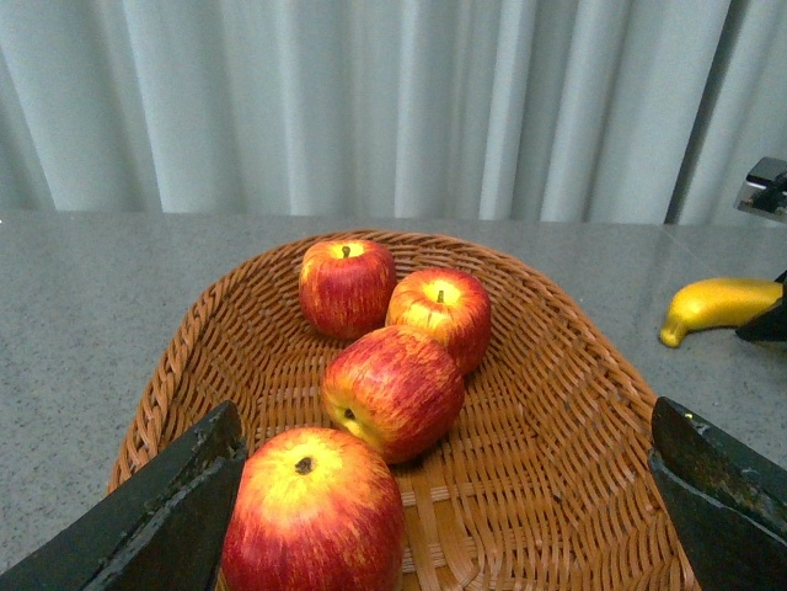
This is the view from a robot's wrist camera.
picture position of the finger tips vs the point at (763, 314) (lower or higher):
Lower
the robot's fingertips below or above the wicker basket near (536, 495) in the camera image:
Above
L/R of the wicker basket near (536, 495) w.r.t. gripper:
Right
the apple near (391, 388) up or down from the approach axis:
Down
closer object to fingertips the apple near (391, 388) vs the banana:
The apple
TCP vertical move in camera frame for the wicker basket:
Down
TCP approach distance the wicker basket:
8.8 centimetres
